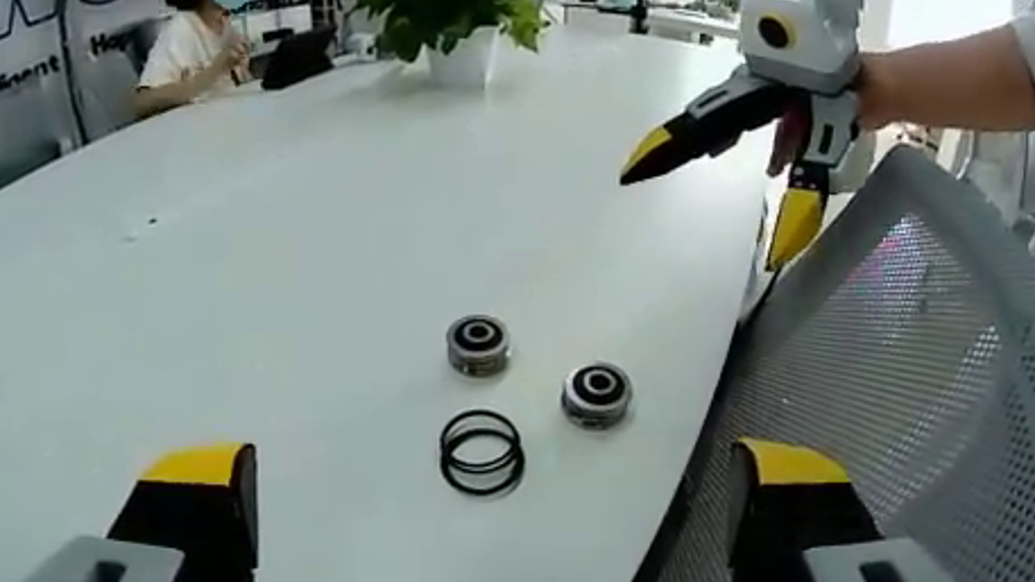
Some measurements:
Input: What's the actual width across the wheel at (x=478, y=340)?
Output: 3.9 cm
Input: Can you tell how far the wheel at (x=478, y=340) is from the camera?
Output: 30.1 cm
